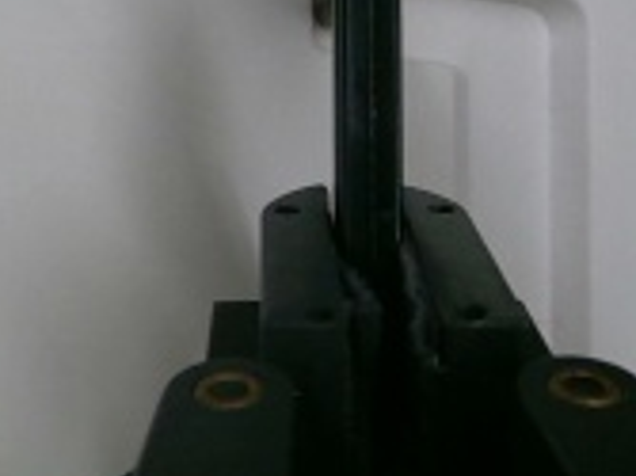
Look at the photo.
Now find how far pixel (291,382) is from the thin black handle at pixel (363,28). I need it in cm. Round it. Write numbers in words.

four centimetres

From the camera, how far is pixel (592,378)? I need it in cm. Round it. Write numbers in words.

seven centimetres

